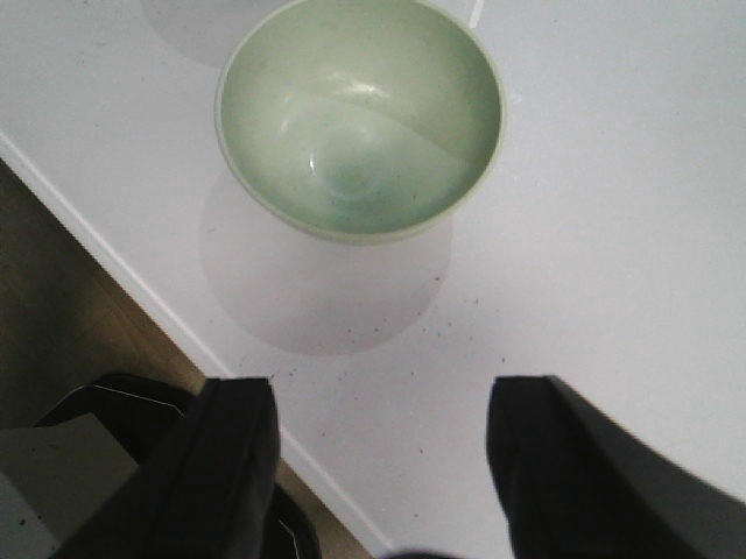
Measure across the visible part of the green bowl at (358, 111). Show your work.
Actual size ~ 12.7 cm
Edge pixels: (217, 121), (500, 121)
Size in the image = 500 - 217 = 283 px
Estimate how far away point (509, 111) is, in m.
0.34
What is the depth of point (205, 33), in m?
0.34
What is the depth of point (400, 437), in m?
0.28
